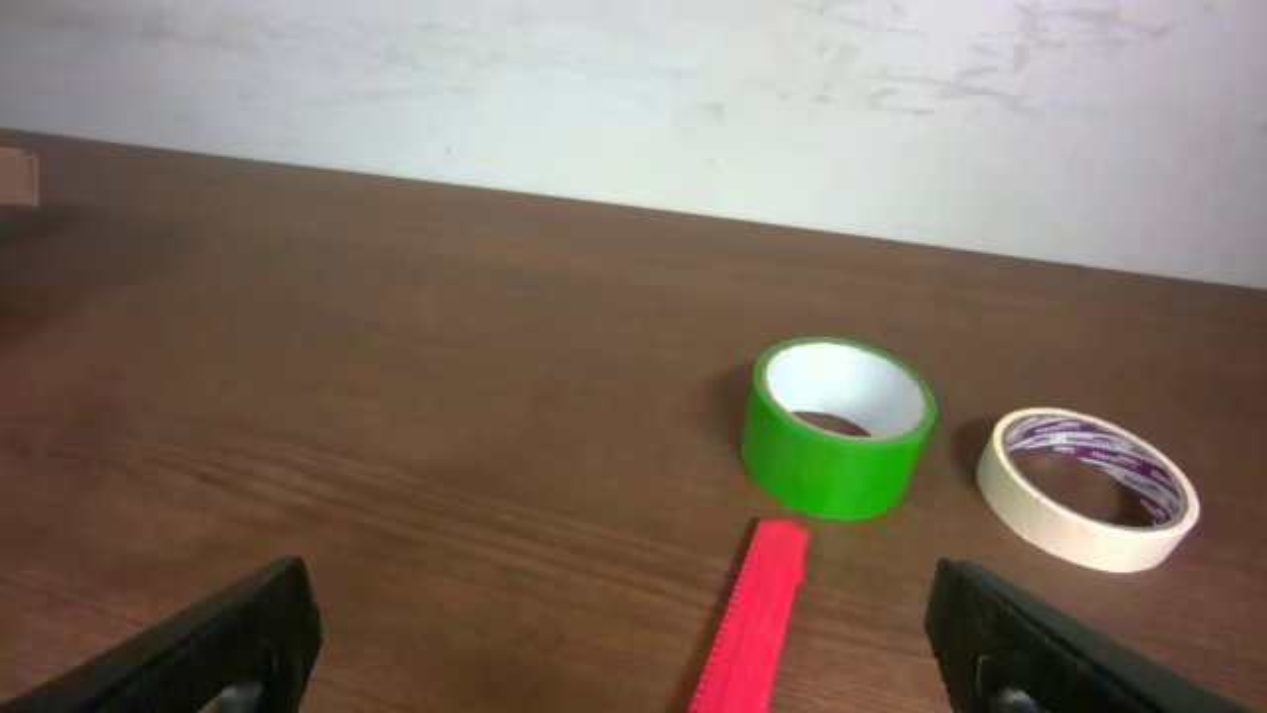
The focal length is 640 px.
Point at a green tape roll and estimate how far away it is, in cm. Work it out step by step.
Pixel: (834, 474)
Opposite edges: (748, 411), (921, 446)
Size in the image = √((921 - 748)² + (446 - 411)²) = 177 px
Real size ≈ 8.1 cm
Distance = focal length · real size / size in the image = 640 · 8.1 / 177 = 29.3 cm
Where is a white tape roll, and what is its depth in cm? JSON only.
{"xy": [1036, 432], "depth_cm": 35.8}
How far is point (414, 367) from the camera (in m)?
0.41
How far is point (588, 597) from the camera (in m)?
0.28
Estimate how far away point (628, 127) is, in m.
0.59
